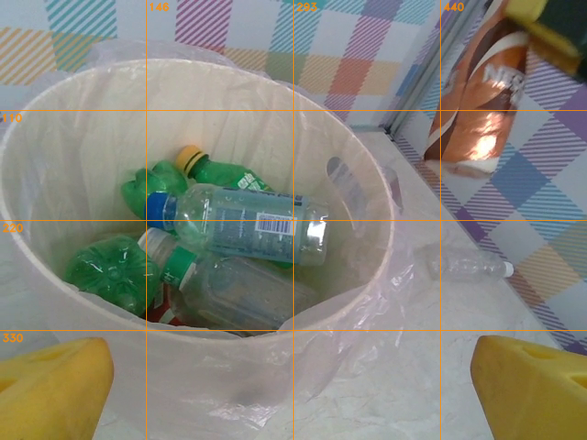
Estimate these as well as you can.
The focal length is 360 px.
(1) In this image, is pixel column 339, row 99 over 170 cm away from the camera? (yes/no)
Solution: no
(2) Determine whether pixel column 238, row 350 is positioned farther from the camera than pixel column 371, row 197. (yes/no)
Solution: no
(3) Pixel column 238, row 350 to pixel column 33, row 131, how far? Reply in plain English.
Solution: Roughly 20 cm in a straight line.
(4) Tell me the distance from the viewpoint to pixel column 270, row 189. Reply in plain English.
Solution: Depth: 37 cm.
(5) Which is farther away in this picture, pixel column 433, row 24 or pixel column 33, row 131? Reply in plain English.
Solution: Pixel column 433, row 24 is farther.
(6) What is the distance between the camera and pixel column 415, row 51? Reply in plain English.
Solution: 84 cm or so.
